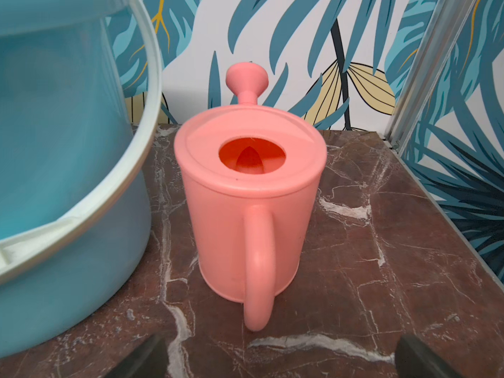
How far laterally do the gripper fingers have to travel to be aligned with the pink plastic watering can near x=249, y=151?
Left: 0.9 in

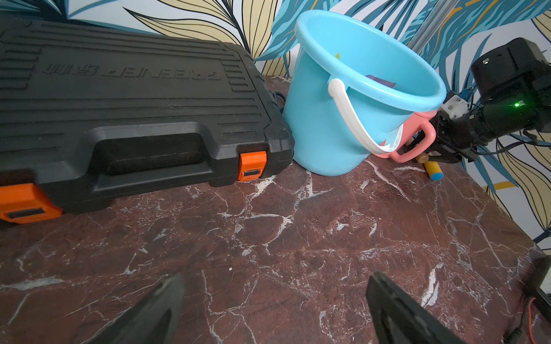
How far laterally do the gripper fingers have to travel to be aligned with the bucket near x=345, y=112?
Right: 3.1 in

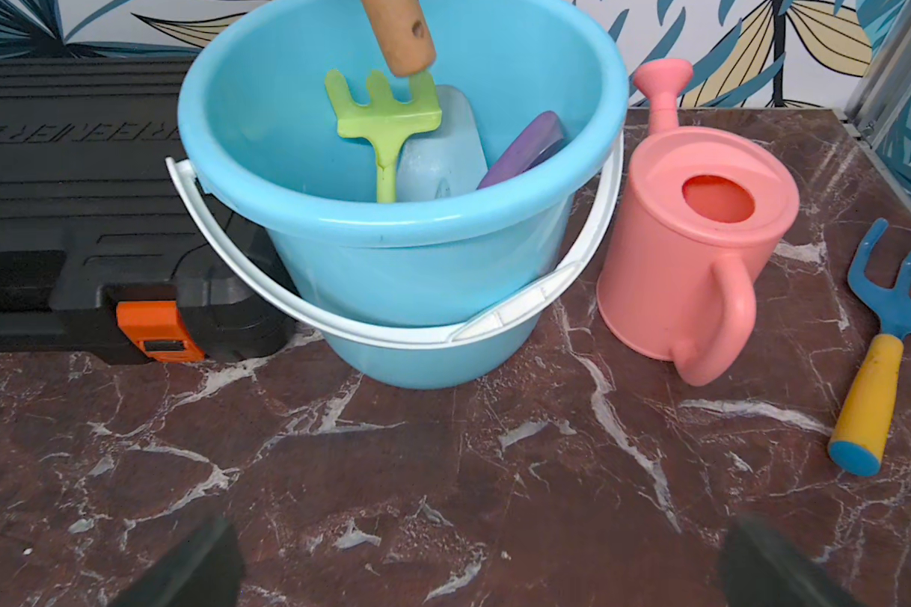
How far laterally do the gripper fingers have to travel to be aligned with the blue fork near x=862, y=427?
Right: 9.0 in

